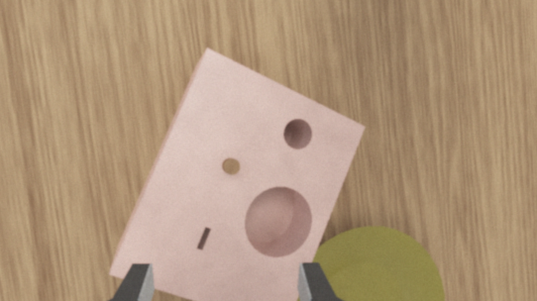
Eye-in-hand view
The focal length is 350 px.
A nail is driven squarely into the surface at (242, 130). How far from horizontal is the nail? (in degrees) 90
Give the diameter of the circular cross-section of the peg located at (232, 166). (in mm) 10
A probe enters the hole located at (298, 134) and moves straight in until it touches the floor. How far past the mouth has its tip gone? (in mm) 36
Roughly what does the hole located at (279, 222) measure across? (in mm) 47
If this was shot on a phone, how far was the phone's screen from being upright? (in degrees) 71
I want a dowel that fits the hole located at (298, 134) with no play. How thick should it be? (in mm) 21
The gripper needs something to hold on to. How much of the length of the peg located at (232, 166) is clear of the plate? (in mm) 8
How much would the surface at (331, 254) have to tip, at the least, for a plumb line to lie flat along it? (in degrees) 77
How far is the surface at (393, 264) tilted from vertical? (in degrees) 64
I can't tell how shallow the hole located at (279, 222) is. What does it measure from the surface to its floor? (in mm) 33
